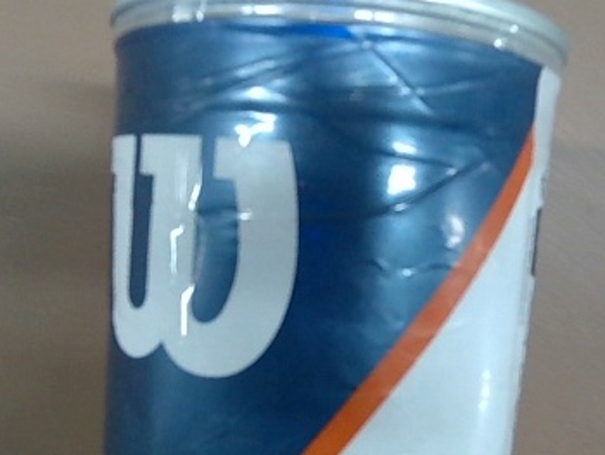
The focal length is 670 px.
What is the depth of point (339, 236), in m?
0.086
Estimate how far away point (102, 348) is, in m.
0.186
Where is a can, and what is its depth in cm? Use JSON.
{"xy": [334, 135], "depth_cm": 8.5}
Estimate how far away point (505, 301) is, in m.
0.096
